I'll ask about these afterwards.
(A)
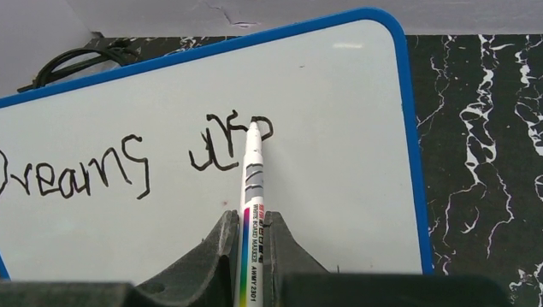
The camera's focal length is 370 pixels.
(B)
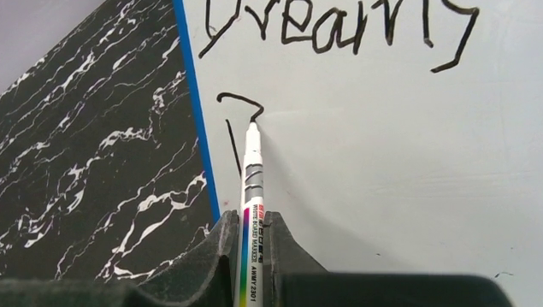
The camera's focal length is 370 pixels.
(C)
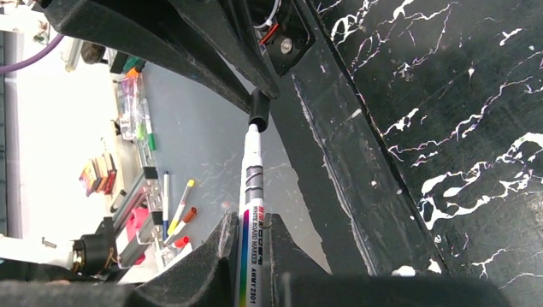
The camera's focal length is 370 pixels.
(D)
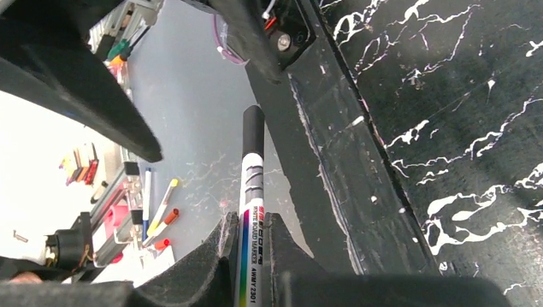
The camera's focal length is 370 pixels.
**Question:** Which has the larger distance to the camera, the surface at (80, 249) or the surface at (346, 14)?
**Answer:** surface at (80, 249)

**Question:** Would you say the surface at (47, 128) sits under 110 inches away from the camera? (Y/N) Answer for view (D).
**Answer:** Y

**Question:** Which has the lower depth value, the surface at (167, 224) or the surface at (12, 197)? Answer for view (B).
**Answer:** surface at (167, 224)

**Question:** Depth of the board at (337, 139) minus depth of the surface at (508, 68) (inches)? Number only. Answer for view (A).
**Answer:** -7.8

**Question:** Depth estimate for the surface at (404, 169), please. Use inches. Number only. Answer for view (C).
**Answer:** 13.5

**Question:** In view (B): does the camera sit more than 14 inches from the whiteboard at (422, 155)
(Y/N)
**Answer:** N

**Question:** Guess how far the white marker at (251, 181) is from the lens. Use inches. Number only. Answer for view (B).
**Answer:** 6.4

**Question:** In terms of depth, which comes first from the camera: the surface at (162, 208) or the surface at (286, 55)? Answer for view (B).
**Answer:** surface at (286, 55)

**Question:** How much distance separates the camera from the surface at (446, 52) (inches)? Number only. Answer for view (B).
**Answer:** 6.3

